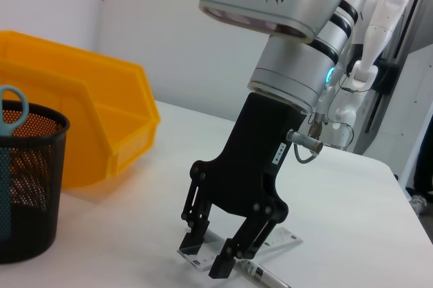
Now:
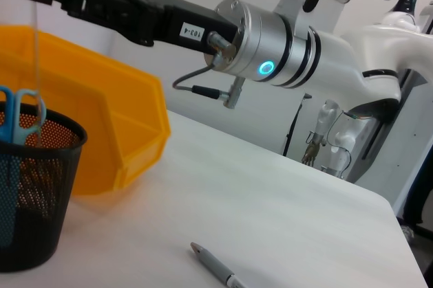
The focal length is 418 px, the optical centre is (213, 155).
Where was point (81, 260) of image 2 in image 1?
[80, 246]
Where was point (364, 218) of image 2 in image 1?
[364, 185]
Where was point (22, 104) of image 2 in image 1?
[4, 101]
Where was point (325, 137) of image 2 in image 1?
[326, 115]
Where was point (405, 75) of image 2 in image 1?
[400, 43]
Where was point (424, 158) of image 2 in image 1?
[427, 124]
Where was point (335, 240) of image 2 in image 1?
[334, 207]
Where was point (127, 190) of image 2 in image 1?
[123, 178]
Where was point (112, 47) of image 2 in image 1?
[99, 45]
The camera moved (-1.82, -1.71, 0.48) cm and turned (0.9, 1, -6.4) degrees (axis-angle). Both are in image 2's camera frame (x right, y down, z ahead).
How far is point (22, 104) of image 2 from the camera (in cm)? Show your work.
In image 1: (4, 101)
Lens distortion: small
Without the rotation = (4, 101) rotated by (-0.9, -1, 6.4) degrees = (2, 84)
Parallax in x = 2 - 22 = -20 px
Pixels from centre = 2 - 213 = -211 px
Depth = (focal length · move right - pixels from centre · move ahead) / parallax = (418 · (-1.82) - (-211) · 0.48) / (-20) = (-760.76 - (-101.28)) / (-20) = -659.48 / (-20) = 33.0 cm
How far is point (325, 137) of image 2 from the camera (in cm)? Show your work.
In image 1: (326, 115)
Lens distortion: small
Without the rotation = (326, 115) rotated by (-0.9, -1, 6.4) degrees = (321, 134)
Parallax in x = 321 - 325 = -4 px, too small to triangulate
Estimated depth ≈ 234.0 cm
